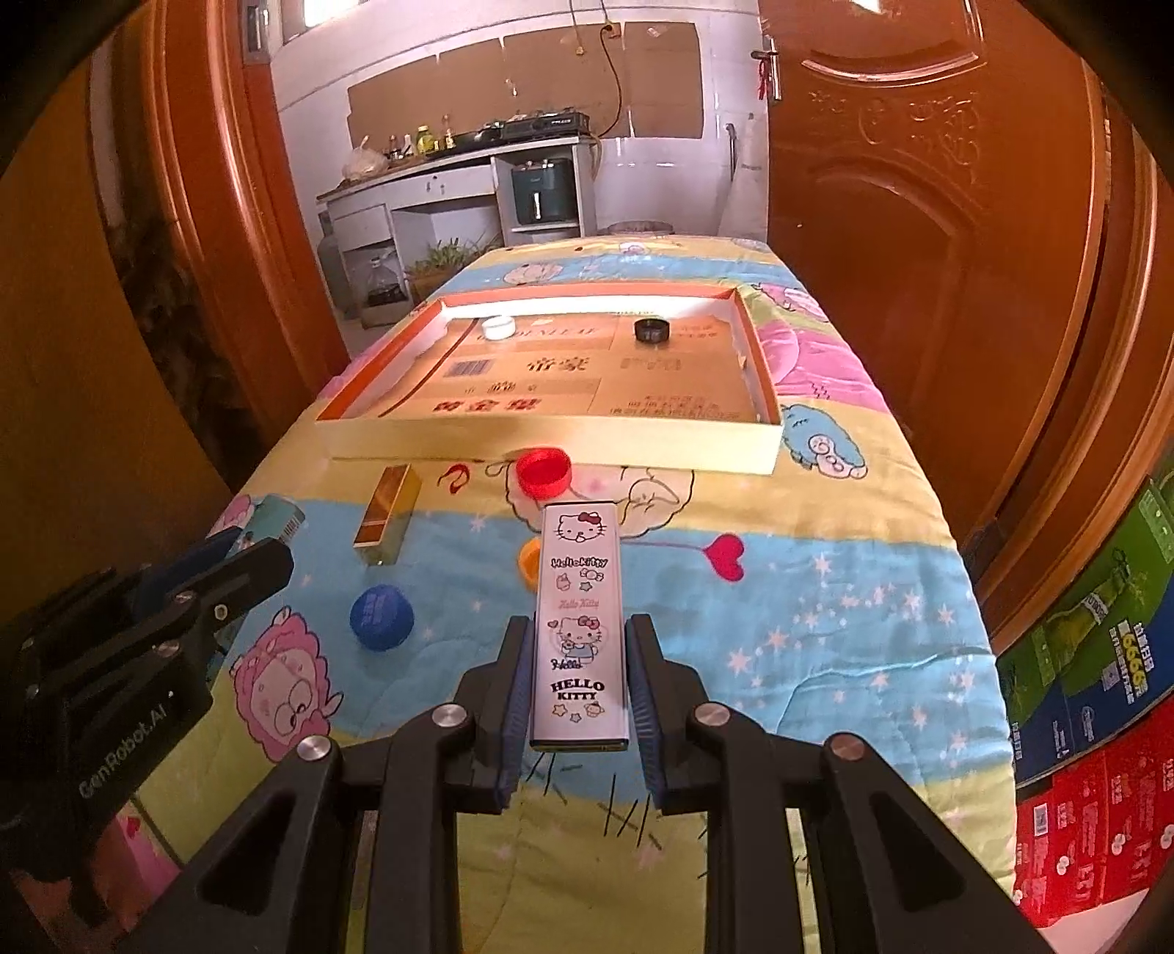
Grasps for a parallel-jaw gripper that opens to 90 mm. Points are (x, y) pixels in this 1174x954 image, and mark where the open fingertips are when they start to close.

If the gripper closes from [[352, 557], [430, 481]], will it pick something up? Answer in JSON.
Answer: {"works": false, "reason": "slips"}

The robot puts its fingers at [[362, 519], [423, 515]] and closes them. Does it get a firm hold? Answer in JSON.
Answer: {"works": true}

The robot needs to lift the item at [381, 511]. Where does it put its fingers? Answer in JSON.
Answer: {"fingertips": [[346, 519], [443, 514]]}

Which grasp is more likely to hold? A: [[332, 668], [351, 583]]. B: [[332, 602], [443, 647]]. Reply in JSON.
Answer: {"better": "B", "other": "misses"}

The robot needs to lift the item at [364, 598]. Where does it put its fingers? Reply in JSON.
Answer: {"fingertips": [[345, 657], [423, 586]]}

